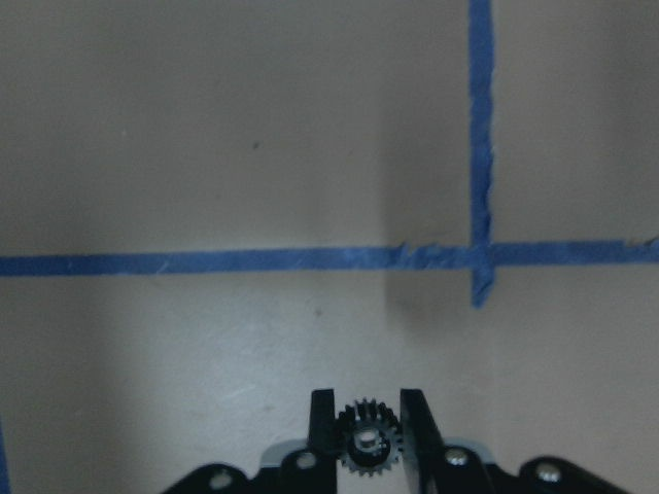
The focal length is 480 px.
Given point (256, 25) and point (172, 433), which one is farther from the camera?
point (172, 433)

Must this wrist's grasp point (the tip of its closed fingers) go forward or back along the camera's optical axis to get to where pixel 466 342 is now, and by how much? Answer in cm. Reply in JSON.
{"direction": "forward", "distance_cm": 4.4}

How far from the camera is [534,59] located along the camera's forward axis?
0.187 m

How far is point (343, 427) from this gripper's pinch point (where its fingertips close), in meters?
0.010

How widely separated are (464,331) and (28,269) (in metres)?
0.205

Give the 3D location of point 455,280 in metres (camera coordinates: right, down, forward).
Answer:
(0.052, 0.014, 0.201)

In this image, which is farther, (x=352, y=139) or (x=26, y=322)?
(x=26, y=322)

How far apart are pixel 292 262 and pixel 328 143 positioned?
0.054m

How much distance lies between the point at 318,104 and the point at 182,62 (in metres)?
0.062

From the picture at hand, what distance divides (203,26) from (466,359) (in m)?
0.181

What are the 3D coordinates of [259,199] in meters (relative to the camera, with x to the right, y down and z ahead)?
(-0.031, -0.021, 0.209)

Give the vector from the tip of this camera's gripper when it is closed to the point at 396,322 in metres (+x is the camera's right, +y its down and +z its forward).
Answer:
(0.016, -0.025, 0.047)

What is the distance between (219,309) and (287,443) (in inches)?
2.65

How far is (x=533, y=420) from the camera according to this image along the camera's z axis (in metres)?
0.204

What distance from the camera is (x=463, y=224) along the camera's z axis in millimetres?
198

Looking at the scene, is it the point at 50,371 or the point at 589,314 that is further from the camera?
the point at 50,371

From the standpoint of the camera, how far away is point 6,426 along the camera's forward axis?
0.241 m

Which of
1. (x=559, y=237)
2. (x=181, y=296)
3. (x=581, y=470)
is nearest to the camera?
(x=581, y=470)

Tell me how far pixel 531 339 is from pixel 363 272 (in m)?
0.075

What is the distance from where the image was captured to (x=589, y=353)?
0.648 ft

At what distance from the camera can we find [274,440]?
0.728 ft

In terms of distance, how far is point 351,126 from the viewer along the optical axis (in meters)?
0.200

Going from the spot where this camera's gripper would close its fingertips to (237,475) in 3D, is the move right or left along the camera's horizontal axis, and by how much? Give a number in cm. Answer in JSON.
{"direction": "left", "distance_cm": 3.3}

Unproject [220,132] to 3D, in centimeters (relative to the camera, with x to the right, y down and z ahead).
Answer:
(-4.8, -5.0, 20.8)

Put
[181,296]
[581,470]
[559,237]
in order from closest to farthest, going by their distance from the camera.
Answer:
[581,470], [559,237], [181,296]

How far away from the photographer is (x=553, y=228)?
0.635ft

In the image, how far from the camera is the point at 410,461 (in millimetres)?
137
